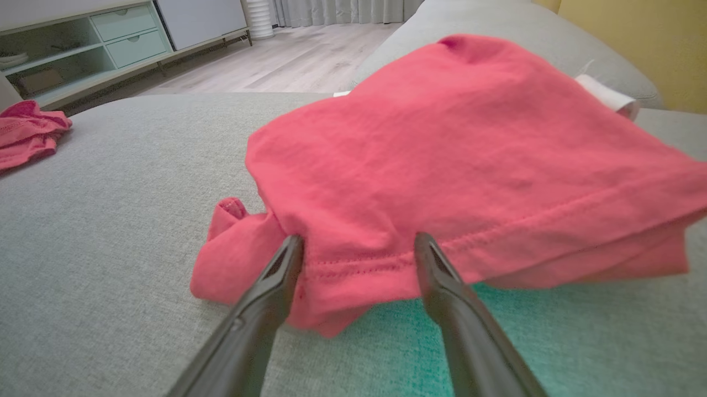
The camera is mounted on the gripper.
<question>Please tell me the depth of point (297,336) as seen from the camera. Give it in inches. Number only.</question>
<answer>4.6</answer>
<question>Distance between point (371,282) and the stitched hem near (358,263) please
Give it in inches. Number only.</question>
<answer>0.3</answer>
<question>Which one is farther, camera-wise: point (371,282) or point (391,86)?</question>
<answer>point (391,86)</answer>
<question>does point (268,282) sit closer to the lens than point (393,231) does
Yes or no?</question>
<answer>yes</answer>
<question>I want to know how far point (393,231) is from point (211,286). Give it in inches. Number only.</question>
<answer>3.2</answer>
<question>For this image, determine the depth of the stitched hem near (358,263). Give it in inches. Number only.</question>
<answer>4.0</answer>
